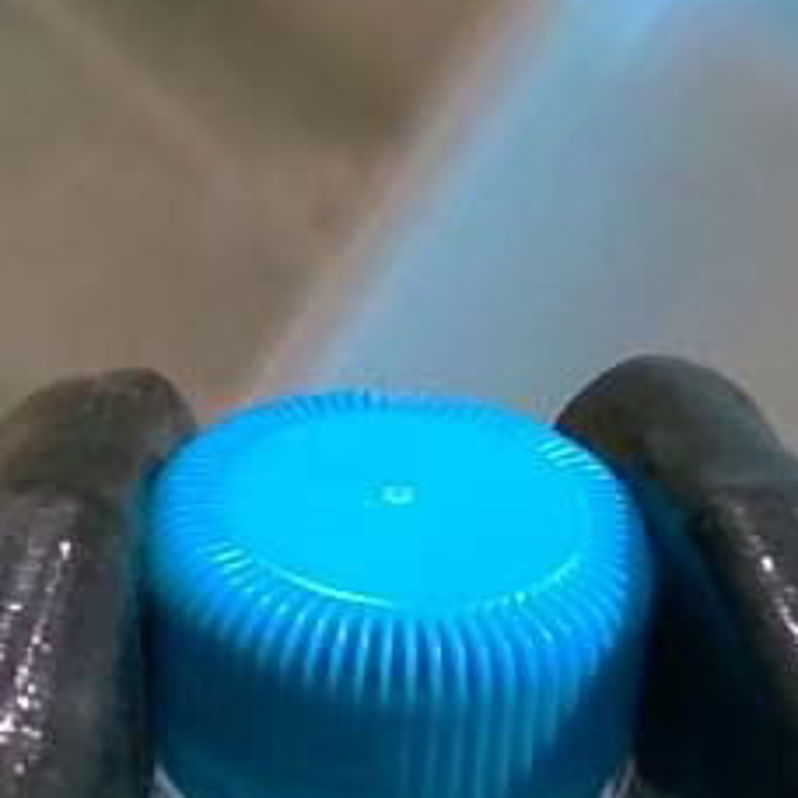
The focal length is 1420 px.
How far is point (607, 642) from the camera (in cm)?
7.2
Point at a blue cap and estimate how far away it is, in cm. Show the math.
Location: (404, 586)
Endpoints: (155, 638), (638, 638)
Apparent size = 638 - 155 = 483 px
Real size ≈ 2.5 cm
Depth = focal length · real size / apparent size = 1420 · 2.5 / 483 = 7.3 cm
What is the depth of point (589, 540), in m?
0.076
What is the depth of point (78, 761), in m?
0.060
